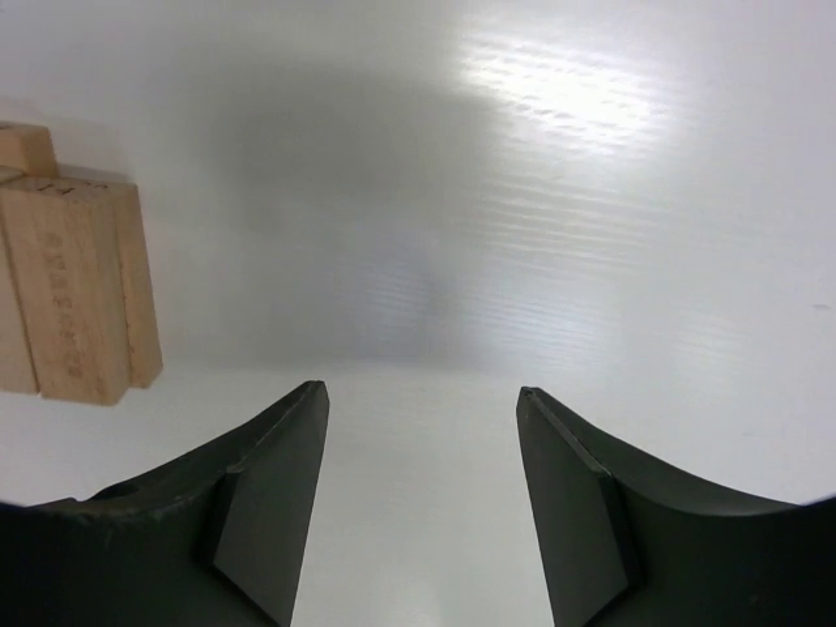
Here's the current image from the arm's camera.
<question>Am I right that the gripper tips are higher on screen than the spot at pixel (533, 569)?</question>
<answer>yes</answer>
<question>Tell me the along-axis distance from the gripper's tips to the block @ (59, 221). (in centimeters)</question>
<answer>3.7</answer>
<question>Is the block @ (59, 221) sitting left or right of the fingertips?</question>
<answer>left</answer>
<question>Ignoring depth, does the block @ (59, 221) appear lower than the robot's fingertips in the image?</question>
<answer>no</answer>
